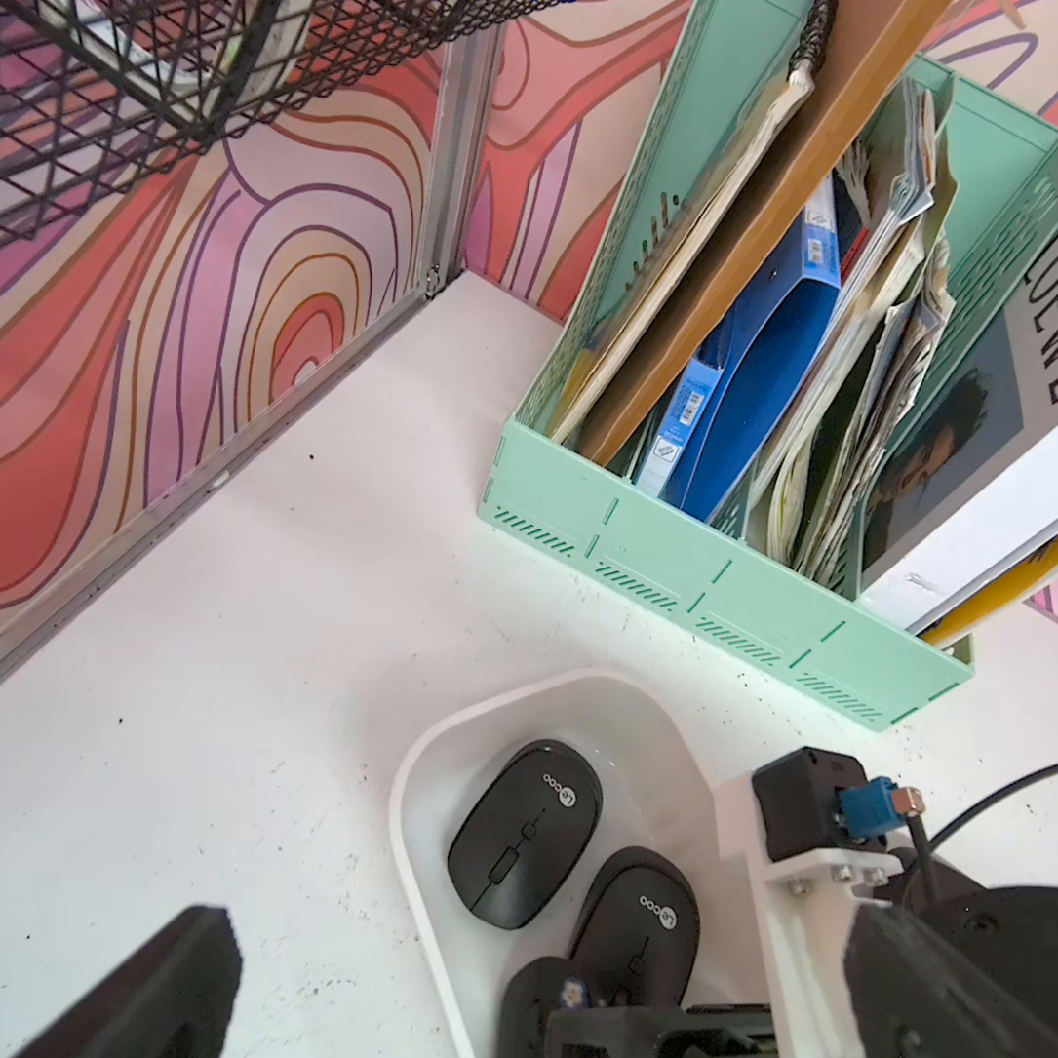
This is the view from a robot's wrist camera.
What's the minimum gripper opening that fits around the black mouse at (518, 846)? Approximately 5.7 cm.
What is the longest dimension of the black mouse at (518, 846)? Approximately 9.2 cm.
Report the depth value at the black mouse at (518, 846). Approximately 32.7 cm.
